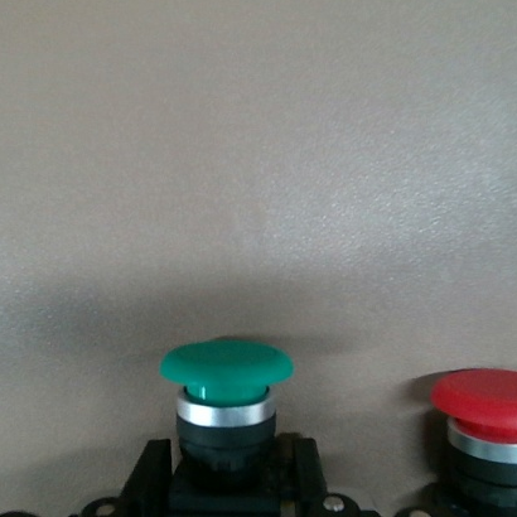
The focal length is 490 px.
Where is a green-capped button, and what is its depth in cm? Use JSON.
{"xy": [222, 372], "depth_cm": 13.2}
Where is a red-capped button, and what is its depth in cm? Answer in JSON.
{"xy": [499, 405], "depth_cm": 13.3}
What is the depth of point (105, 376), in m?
0.164
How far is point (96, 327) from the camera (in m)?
0.163
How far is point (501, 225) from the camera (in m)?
0.155
